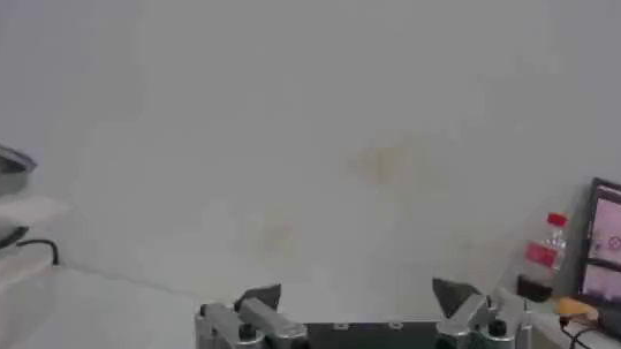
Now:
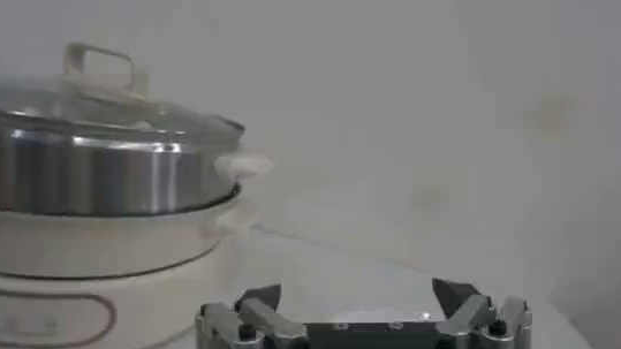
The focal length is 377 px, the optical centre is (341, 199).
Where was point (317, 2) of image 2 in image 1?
[159, 38]
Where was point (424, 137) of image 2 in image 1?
[266, 180]
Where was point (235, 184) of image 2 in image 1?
[17, 229]
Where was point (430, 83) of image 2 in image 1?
[272, 129]
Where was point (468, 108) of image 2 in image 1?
[307, 155]
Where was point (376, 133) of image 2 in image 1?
[218, 173]
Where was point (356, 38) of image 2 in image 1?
[199, 78]
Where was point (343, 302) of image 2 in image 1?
out of view
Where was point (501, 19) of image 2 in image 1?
[337, 76]
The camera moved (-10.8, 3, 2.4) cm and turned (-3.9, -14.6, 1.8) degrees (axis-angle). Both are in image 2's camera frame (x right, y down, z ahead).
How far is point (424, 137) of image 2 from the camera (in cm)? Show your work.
In image 1: (266, 180)
Lens distortion: small
Without the rotation = (266, 180) rotated by (3.9, 14.6, -1.8) degrees = (362, 155)
Disparity in x = 362 − 424 = -62 px
Pixels from centre = 362 − 341 = 21 px
Depth = (focal length × move right − pixels from centre × move ahead) ÷ disparity = (377 × (-10.8) − 21 × 2.4) ÷ (-62) = (-4071.6 − 50.4) ÷ (-62) = -4122 ÷ (-62) = 66.5 cm
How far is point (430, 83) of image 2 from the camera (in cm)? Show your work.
In image 1: (272, 129)
Lens distortion: small
Without the rotation = (272, 129) rotated by (3.9, 14.6, -1.8) degrees = (366, 104)
Disparity in x = 366 − 430 = -64 px
Pixels from centre = 366 − 341 = 25 px
Depth = (focal length × move right − pixels from centre × move ahead) ÷ disparity = (377 × (-10.8) − 25 × 2.4) ÷ (-64) = (-4071.6 − 60) ÷ (-64) = -4131.6 ÷ (-64) = 64.6 cm
